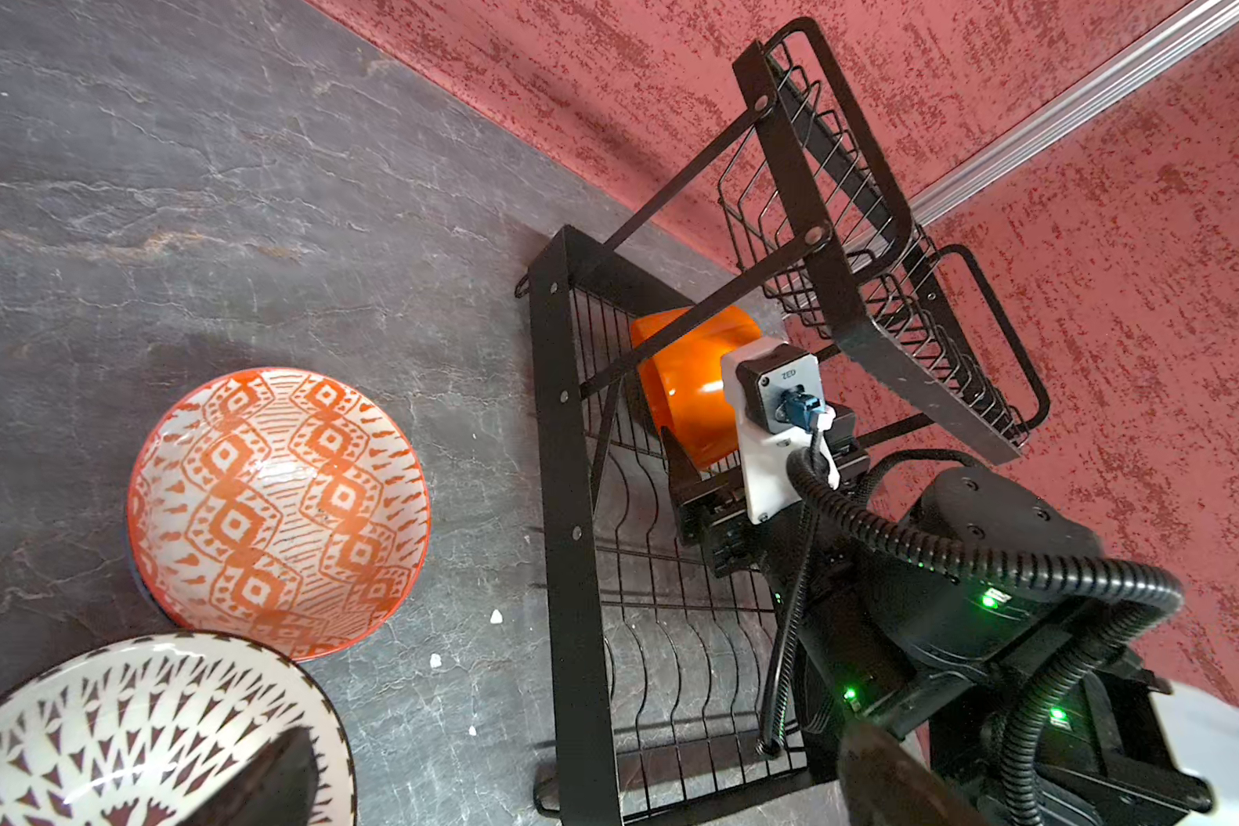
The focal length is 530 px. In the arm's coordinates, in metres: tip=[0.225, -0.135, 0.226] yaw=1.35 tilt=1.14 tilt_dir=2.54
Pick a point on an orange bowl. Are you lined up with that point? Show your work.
Orange bowl: pixel (680, 373)
Where the gripper would land if it went straight down: (268, 778)
Gap right in the image ~ 0.165 m
Gap up in the image ~ 0.216 m
Image right, in the arm's axes = (cos(yaw), sin(yaw)) = (cos(1.35), sin(1.35)) = (0.219, 0.976)
Image up, in the arm's axes = (-sin(yaw), cos(yaw)) = (-0.976, 0.219)
Move = gap right * image right + gap up * image up = 0.165 * (0.219, 0.976) + 0.216 * (-0.976, 0.219) = (-0.175, 0.208) m
New position = tip + move = (0.225, -0.135) + (-0.175, 0.208) = (0.050, 0.073) m
Distance to move = sqrt((-0.175)**2 + 0.208**2) = 0.272 m
Lined up (within 0.02 m)? 0.272 >= 0.02, so no
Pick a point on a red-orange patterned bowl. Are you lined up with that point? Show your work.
Red-orange patterned bowl: pixel (279, 491)
Where the gripper would land if it went straight down: (268, 778)
Gap right in the image ~ -0.031 m (as if seen from straight overhead; perspective puts the point's pixel right of the landing spot)
Gap up in the image ~ 0.115 m
Image right, in the arm's axes = (cos(yaw), sin(yaw)) = (cos(1.35), sin(1.35)) = (0.219, 0.976)
Image up, in the arm's axes = (-sin(yaw), cos(yaw)) = (-0.976, 0.219)
Move = gap right * image right + gap up * image up = -0.031 * (0.219, 0.976) + 0.115 * (-0.976, 0.219) = (-0.119, -0.005) m
New position = tip + move = (0.225, -0.135) + (-0.119, -0.005) = (0.106, -0.140) m
Distance to move = sqrt((-0.119)**2 + (-0.005)**2) = 0.119 m
Lined up (within 0.02 m)? 0.119 >= 0.02, so no
